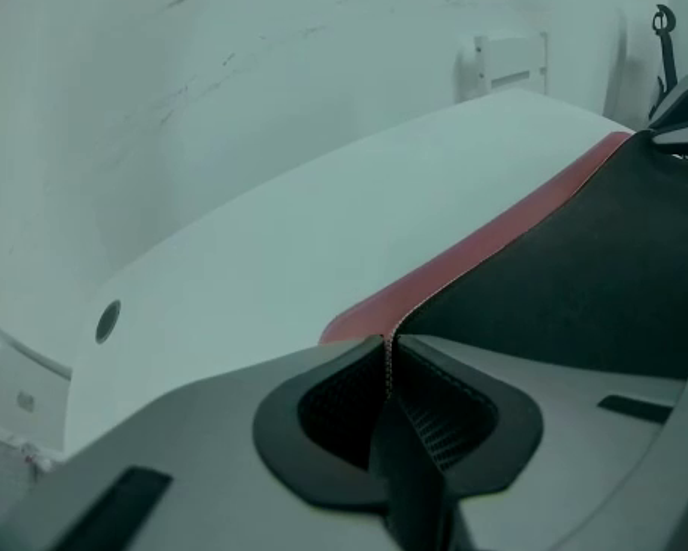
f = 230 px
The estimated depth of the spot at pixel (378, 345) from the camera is 105 millimeters.
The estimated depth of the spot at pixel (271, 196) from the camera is 273 millimeters.
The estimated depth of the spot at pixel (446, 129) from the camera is 239 millimeters.
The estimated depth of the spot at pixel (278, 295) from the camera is 186 millimeters.
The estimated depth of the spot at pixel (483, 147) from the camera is 198 millimeters.
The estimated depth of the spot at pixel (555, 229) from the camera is 118 millimeters.
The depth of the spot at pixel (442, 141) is 226 millimeters.
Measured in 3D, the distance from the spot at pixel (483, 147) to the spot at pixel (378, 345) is 241 millimeters.
